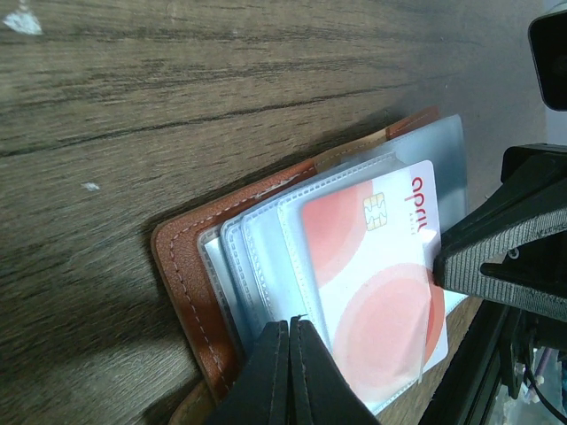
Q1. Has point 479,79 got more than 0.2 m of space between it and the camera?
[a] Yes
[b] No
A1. a

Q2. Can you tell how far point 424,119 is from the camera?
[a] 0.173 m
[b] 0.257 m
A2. a

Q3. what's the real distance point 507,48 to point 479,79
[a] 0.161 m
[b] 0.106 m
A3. b

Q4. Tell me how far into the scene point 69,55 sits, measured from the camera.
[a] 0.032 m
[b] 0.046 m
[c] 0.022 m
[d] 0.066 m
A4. d

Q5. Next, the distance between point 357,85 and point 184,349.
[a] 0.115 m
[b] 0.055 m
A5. a

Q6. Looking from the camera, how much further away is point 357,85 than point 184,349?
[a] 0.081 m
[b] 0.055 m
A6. b

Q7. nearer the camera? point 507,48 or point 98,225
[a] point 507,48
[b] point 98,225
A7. b

